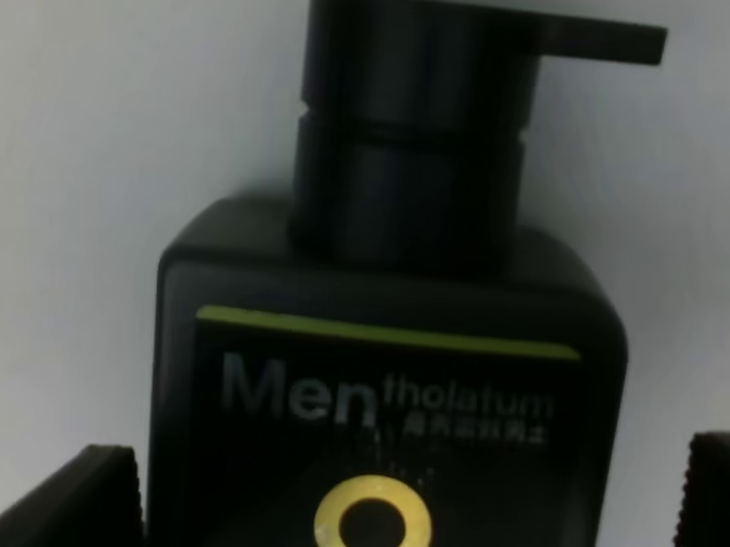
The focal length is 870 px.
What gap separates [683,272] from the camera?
0.15 m

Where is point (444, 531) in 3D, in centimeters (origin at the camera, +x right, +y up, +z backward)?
(1.1, -3.6, -12.3)

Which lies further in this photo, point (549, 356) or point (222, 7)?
point (222, 7)

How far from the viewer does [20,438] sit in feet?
0.53

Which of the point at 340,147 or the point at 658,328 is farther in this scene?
the point at 658,328

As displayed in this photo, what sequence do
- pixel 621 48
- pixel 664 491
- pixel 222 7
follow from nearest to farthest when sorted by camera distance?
pixel 621 48, pixel 222 7, pixel 664 491

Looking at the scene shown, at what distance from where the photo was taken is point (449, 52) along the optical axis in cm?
11.0

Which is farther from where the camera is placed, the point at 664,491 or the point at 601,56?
the point at 664,491

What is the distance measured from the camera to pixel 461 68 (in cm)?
11.0

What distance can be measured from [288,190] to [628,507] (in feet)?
0.28

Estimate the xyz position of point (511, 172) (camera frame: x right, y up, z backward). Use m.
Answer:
(0.020, 0.014, -0.119)

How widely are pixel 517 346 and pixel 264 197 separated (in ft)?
0.17

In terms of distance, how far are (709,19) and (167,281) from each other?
91 millimetres

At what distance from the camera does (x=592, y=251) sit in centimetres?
14.8

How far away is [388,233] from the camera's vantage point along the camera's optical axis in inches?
4.59

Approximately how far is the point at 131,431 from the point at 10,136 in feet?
0.18

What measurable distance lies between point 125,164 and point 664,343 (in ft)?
0.32

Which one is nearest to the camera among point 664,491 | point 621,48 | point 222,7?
point 621,48

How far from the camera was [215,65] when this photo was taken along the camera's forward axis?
14.0cm

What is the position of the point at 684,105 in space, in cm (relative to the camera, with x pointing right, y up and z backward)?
(5.1, 2.7, -13.9)

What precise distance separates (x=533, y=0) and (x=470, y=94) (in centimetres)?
3.4

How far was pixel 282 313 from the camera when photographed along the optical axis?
0.381ft

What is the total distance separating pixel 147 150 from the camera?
0.14m
